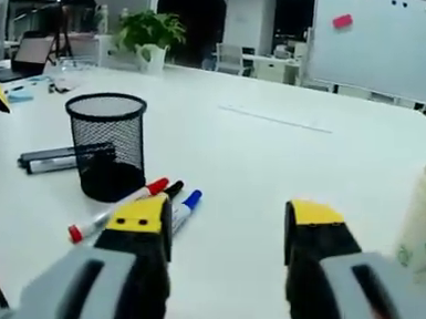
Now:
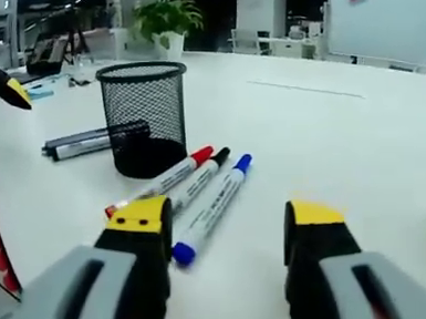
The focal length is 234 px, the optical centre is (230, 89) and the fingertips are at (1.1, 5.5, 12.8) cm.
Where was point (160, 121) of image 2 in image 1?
[123, 148]
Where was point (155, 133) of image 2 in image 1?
[119, 157]
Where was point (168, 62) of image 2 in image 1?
[133, 96]
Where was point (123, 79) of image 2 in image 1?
[87, 116]
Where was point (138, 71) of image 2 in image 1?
[102, 108]
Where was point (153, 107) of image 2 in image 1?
[116, 137]
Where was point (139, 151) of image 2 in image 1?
[104, 174]
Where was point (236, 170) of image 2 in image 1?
[184, 205]
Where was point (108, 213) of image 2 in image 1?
[72, 231]
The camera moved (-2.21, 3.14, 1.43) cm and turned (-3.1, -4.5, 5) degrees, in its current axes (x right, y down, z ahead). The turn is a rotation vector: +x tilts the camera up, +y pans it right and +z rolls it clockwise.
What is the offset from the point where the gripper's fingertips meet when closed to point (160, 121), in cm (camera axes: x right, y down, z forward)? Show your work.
In image 1: (123, 148)
Lens distortion: too large to triangulate
Depth by eye ~ 19.6 cm
Right of the camera ~ -6.1 cm
Down from the camera ~ 2.8 cm
Offset = (right, down, depth) - fingertips = (-6.1, 2.8, 19.6) - (1.1, 5.5, 12.8) = (-7.2, -2.7, 6.8) cm
Would closing now pinch that exact spot? no
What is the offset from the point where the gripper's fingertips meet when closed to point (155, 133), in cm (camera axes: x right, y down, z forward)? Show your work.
In image 1: (119, 157)
Lens distortion: too large to triangulate
Depth by eye ~ 19.5 cm
Right of the camera ~ -6.6 cm
Down from the camera ~ 3.9 cm
Offset = (right, down, depth) - fingertips = (-6.6, 3.9, 19.5) - (1.1, 5.5, 12.8) = (-7.7, -1.6, 6.7) cm
Would closing now pinch that exact spot? no
